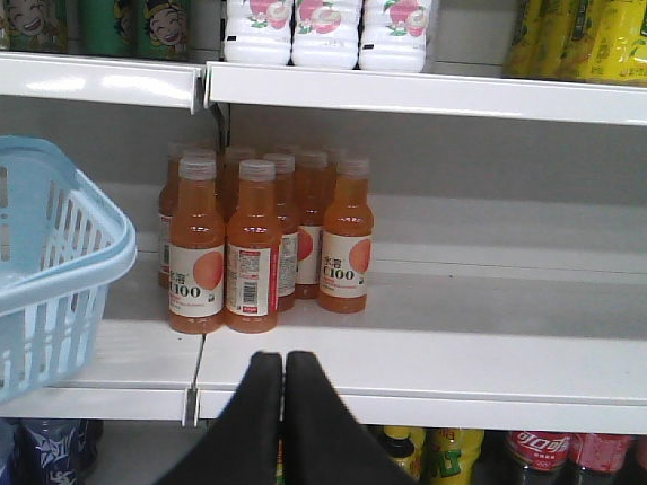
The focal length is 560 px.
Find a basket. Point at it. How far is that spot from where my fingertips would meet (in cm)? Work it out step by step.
Where the fingertips would meet: pixel (283, 393), depth: about 12.0 cm
Basket: pixel (28, 243), depth: about 59.5 cm
Ahead = object depth - fingertip depth = 59.5 - 12.0 = 47.5 cm
Right of the fingertips: about -26.9 cm
Down from the fingertips: about -4.2 cm
Total distance = sqrt(ahead^2 + right^2 + down^2) = sqrt(47.5^2 + (-26.9)^2 + (-4.2)^2) = 54.7 cm
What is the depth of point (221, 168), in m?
0.72
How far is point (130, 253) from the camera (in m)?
0.44
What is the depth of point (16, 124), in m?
0.80
